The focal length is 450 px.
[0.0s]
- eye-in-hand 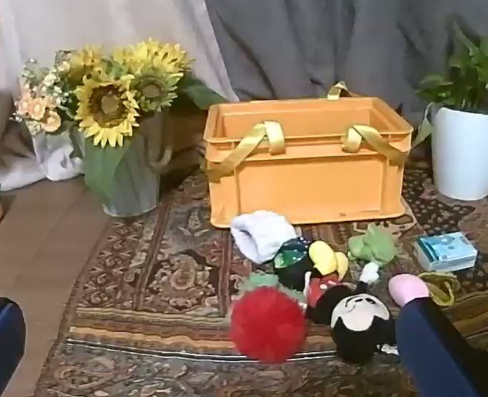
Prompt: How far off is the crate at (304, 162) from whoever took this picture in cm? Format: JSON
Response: {"result_cm": 62.1}

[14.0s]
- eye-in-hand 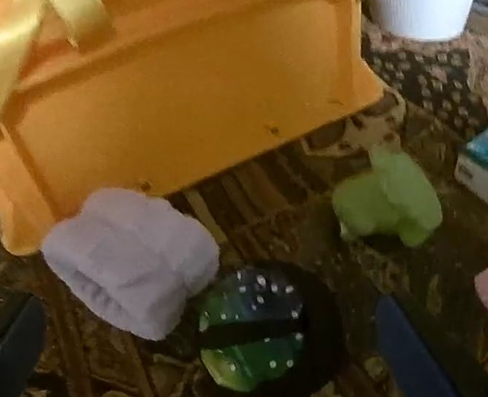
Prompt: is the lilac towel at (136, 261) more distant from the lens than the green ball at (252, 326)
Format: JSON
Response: {"result": true}

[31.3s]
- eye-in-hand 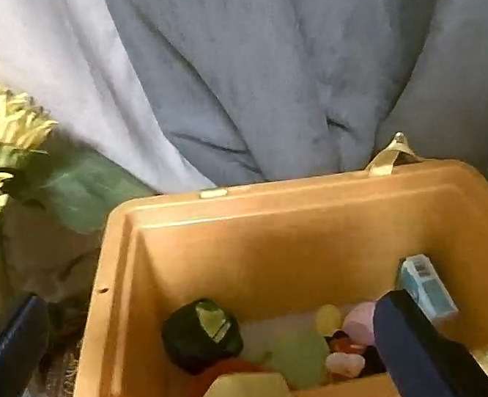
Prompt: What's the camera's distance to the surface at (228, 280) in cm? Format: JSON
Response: {"result_cm": 37.3}

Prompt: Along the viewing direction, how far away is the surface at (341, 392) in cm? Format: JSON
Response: {"result_cm": 19.6}

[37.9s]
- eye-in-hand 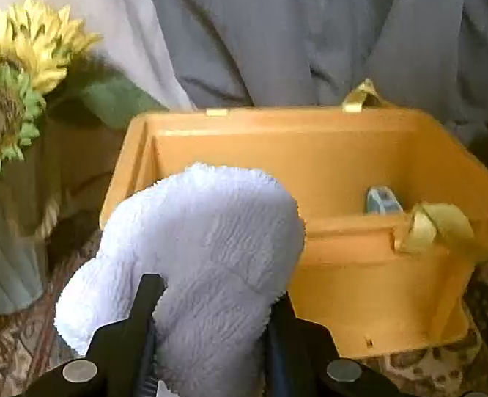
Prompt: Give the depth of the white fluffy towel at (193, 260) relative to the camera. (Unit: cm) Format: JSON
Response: {"result_cm": 9.9}

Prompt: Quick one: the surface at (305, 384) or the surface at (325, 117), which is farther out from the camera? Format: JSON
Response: {"result": "surface at (325, 117)"}

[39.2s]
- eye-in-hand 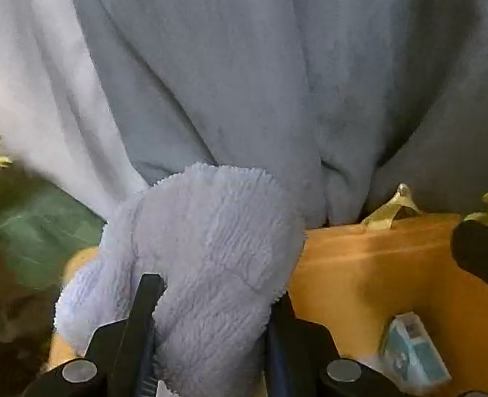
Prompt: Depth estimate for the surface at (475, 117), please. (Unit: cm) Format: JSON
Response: {"result_cm": 27.0}

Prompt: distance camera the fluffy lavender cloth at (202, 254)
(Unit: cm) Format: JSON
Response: {"result_cm": 9.7}

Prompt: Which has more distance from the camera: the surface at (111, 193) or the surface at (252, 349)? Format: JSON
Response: {"result": "surface at (111, 193)"}

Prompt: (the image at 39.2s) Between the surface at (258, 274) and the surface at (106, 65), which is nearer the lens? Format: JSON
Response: {"result": "surface at (258, 274)"}

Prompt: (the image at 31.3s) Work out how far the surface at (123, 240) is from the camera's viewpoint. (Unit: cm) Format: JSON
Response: {"result_cm": 30.8}

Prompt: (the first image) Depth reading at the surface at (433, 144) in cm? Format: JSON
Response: {"result_cm": 71.5}

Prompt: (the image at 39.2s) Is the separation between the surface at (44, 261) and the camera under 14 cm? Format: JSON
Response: {"result": false}

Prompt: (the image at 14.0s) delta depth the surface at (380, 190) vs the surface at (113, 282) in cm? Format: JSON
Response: {"result_cm": 3.5}

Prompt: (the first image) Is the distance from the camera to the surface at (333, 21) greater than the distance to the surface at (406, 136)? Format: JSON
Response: {"result": true}

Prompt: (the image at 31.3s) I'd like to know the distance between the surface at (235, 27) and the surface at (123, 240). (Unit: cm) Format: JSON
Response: {"result_cm": 16.8}

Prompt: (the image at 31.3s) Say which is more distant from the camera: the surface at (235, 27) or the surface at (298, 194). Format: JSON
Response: {"result": "surface at (298, 194)"}

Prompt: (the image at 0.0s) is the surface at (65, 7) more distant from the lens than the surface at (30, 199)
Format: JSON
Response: {"result": false}

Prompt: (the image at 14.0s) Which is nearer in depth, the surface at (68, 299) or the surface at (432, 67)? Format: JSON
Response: {"result": "surface at (68, 299)"}

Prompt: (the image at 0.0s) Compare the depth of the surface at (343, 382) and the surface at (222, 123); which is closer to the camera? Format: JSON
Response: {"result": "surface at (343, 382)"}

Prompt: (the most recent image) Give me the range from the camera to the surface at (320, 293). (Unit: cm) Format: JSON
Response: {"result_cm": 31.9}

